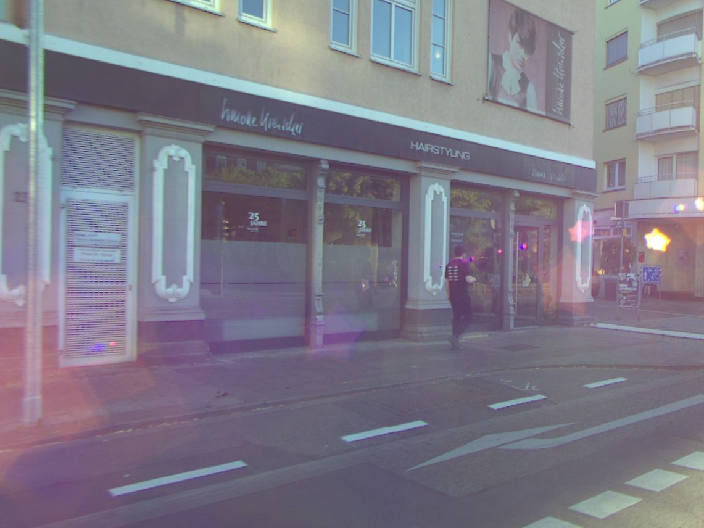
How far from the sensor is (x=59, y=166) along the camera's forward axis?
7772 millimetres

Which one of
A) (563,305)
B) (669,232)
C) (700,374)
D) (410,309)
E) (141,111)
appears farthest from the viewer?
(669,232)

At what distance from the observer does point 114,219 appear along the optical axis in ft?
27.7

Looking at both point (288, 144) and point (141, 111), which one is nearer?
point (141, 111)

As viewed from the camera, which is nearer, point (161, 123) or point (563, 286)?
point (161, 123)

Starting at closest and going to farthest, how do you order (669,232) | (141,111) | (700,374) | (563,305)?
(141,111), (700,374), (563,305), (669,232)

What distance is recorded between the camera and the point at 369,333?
11025mm

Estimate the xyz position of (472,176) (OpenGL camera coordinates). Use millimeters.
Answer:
(2445, 1702, -12155)

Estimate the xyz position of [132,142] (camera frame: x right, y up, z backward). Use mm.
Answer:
(-2918, 1566, -8541)

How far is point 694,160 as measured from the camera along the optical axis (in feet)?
89.4

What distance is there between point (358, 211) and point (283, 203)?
132 inches

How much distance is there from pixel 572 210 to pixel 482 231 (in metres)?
4.52

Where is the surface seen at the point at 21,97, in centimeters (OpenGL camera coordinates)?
(-378, 184, -746)

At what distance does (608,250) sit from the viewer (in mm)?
26414

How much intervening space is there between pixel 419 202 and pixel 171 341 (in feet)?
16.8

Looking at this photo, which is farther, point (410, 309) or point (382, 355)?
point (410, 309)

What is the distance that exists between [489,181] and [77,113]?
7.74 m

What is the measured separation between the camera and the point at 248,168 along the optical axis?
36.5 ft

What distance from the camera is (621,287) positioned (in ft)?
52.4

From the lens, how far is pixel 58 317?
26.4 ft

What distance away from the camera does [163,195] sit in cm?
853

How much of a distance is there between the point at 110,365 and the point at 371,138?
531 centimetres

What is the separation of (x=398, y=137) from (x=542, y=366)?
4.56 metres
